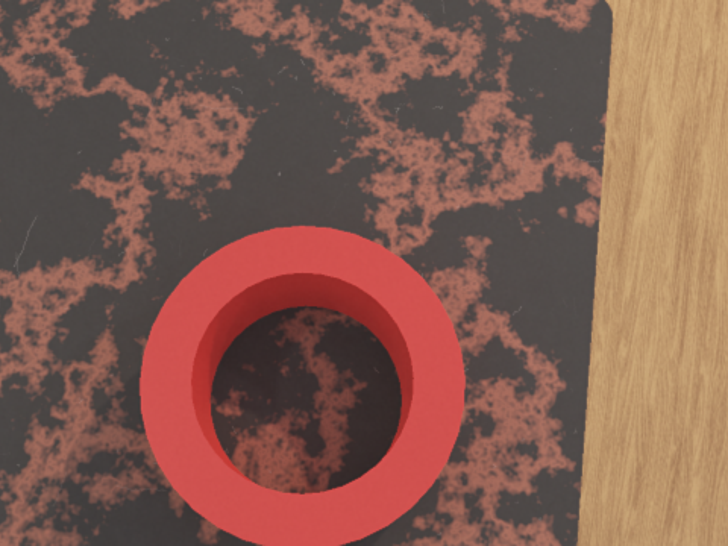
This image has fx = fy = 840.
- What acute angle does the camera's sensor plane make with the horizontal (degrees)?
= 17
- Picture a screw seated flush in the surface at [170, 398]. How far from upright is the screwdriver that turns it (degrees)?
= 0
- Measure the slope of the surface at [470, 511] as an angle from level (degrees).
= 0
